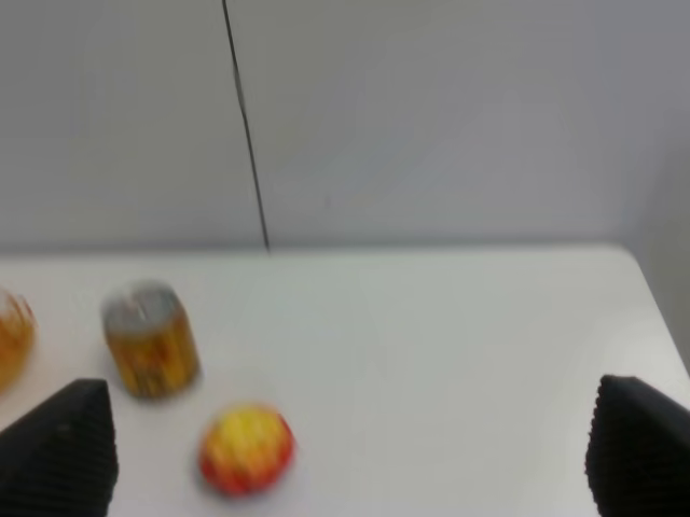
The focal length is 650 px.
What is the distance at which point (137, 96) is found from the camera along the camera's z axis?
1.847 feet

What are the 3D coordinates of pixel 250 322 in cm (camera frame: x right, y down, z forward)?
(-8.1, 5.2, 56.9)

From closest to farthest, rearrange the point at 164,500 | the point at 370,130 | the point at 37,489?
the point at 37,489 < the point at 164,500 < the point at 370,130

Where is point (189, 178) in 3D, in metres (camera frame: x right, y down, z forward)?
(-0.145, -0.080, 0.614)

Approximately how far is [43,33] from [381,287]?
35.2 cm

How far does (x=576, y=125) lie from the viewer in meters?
0.554

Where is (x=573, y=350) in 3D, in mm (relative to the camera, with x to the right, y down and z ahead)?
(180, 69, 510)

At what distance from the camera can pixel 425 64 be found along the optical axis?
52.8cm

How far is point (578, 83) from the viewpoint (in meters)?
0.530

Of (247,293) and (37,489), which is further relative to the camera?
(247,293)

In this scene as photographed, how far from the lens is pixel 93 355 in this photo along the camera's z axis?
0.550 m

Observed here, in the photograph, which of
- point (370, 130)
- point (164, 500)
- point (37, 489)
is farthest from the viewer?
point (370, 130)

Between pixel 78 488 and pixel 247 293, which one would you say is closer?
pixel 78 488

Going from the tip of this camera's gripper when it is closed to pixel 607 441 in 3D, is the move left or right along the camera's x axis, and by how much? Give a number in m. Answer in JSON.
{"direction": "right", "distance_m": 0.043}

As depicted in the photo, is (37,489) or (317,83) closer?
(37,489)

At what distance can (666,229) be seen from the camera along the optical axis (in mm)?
610

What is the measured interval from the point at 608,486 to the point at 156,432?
0.413 m

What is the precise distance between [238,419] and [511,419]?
192 millimetres

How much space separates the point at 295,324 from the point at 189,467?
0.156 m

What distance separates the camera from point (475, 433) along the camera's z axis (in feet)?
1.491

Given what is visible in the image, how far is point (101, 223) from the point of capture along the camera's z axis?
2.157 ft

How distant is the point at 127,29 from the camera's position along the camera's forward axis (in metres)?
0.525

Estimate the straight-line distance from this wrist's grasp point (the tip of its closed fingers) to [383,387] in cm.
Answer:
38.1

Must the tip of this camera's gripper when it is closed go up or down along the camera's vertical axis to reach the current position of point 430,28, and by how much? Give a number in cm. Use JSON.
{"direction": "up", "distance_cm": 21.3}

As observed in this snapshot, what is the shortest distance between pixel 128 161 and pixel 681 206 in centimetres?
50.8

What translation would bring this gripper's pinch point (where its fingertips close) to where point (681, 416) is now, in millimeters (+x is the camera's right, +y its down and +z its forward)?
(47, -7, -19)

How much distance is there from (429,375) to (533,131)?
9.03 inches
